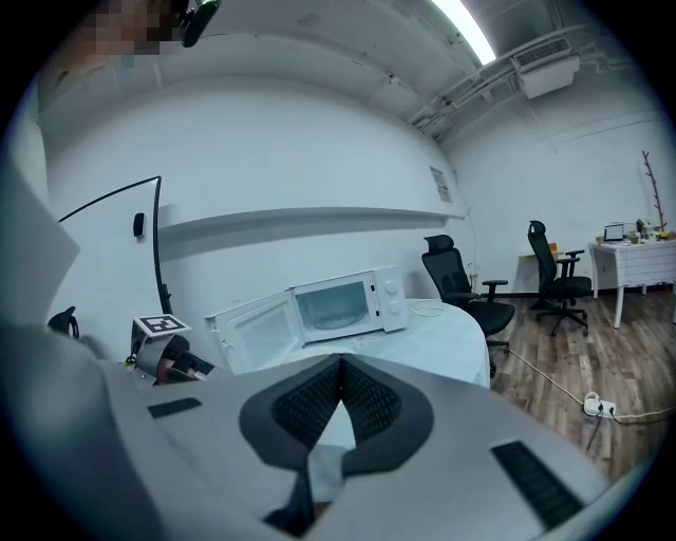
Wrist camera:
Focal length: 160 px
Does the spot at <341, 166> lie farther from the camera than the spot at <238, 333>? -> Yep
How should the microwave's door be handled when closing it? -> Push the door gently by its outer edge until it latches, keeping anything clear of the hinge.
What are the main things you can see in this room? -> Microwave, round table, office chairs, desk, power strip, ceiling light
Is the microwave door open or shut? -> The microwave door is open.
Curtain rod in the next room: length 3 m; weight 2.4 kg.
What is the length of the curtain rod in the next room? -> The curtain rod is 3 m long.
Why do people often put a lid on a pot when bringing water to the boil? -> A lid keeps heat and steam in, so the water boils sooner.
Determine whether the microwave at pixel <340, 306> is positioned farther from the camera than the spot at <399, 206>. -> Nope
